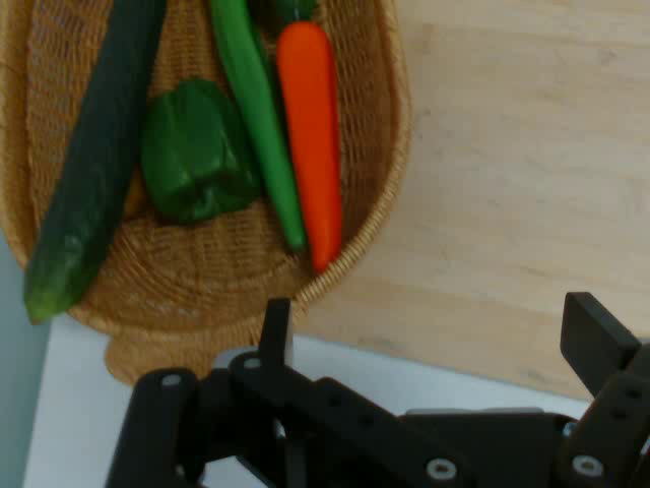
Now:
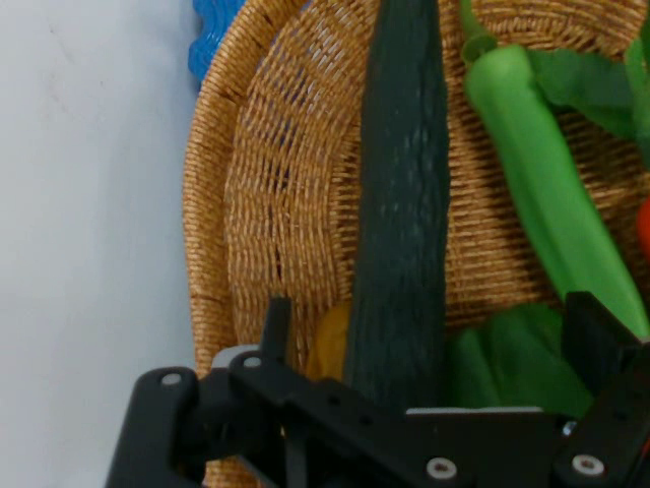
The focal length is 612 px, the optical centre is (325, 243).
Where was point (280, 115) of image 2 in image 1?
out of view
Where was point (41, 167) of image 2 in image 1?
out of view
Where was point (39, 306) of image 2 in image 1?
out of view
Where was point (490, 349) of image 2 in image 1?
[176, 97]
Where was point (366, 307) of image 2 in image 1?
[101, 59]
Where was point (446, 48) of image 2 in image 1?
out of view
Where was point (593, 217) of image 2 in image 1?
[252, 45]
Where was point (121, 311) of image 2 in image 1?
out of view
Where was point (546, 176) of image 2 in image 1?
[231, 21]
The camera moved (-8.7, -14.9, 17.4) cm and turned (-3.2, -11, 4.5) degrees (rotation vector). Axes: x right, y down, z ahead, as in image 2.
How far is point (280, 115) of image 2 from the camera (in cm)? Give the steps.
Same point in image 1: out of view, so can't triangulate
Depth ≈ 31.0 cm
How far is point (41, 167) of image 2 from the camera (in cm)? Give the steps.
Same point in image 1: out of view, so can't triangulate
Depth ≈ 36.6 cm
